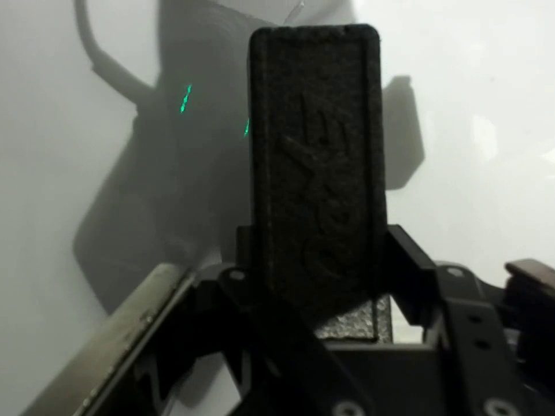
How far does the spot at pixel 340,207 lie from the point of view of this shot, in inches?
6.0 inches or so.
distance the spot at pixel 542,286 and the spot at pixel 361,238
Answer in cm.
I'd say 5.5 centimeters.
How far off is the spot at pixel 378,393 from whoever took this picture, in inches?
Approximately 3.3 inches.
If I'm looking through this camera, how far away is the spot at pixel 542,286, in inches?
Around 4.7 inches.
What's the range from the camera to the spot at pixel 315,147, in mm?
It's roughly 153 millimeters from the lens.
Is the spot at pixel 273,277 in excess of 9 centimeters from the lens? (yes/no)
yes
